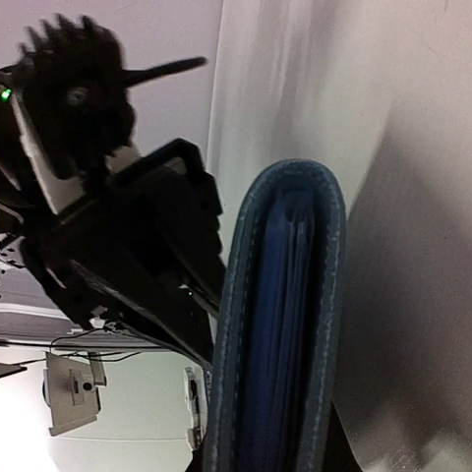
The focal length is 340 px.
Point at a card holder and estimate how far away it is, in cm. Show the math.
Position in the image: (286, 315)
Edges: (220, 312), (338, 324)
Size in the image = sqrt((338 - 220)**2 + (324 - 312)**2) = 119 px
Actual size ~ 2.2 cm
Depth = focal length * actual size / size in the image = 340 * 2.2 / 119 = 6.3 cm
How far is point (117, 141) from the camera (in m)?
0.116
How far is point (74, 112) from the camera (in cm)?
9.3
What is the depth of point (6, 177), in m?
0.152
